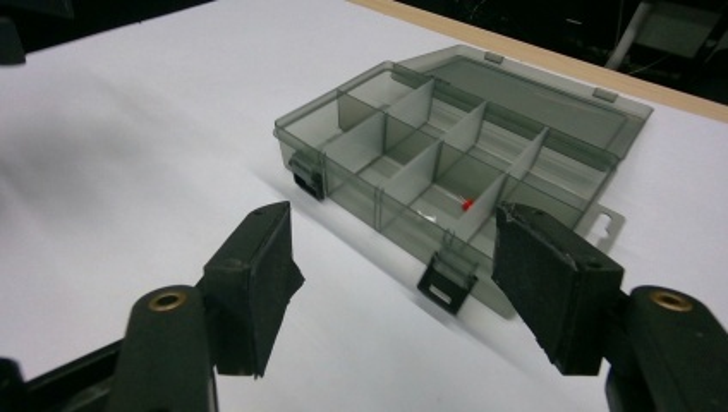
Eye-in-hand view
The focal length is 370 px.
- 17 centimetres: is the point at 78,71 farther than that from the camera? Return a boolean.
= true
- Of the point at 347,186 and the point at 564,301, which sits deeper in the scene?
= point at 347,186
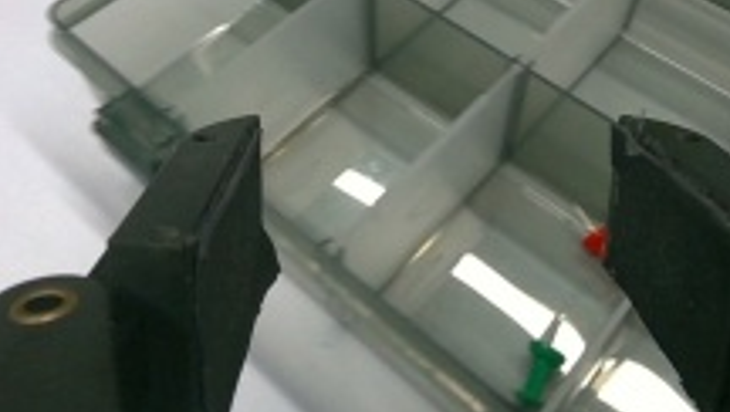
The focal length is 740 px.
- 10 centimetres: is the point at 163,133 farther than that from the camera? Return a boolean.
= true
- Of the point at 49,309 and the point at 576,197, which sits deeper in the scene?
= point at 576,197
